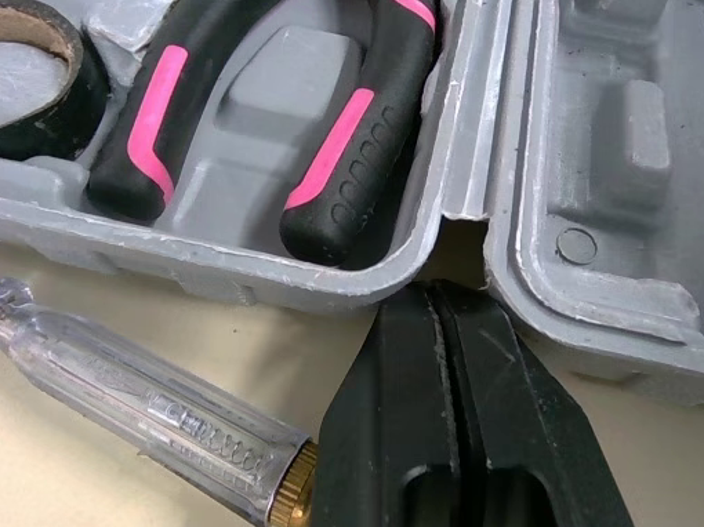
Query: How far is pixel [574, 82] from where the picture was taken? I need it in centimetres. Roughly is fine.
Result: 11 cm.
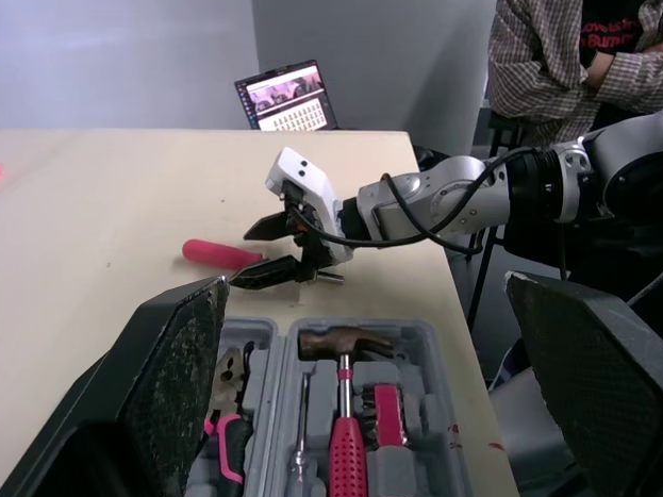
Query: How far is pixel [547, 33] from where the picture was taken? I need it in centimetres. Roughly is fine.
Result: 88 cm.
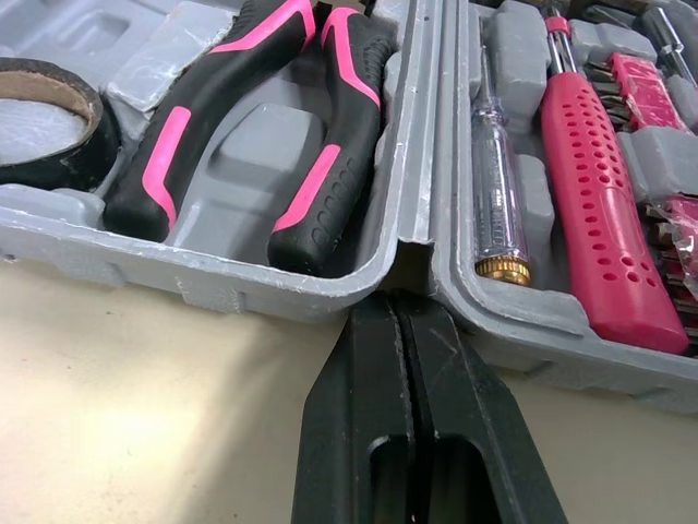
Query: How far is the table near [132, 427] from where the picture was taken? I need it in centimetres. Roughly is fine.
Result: 8 cm.
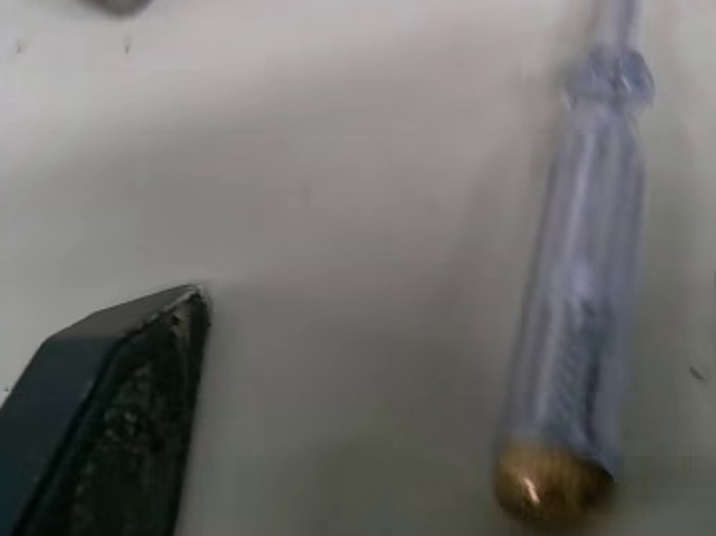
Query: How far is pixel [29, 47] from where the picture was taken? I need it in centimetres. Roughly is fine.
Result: 13 cm.
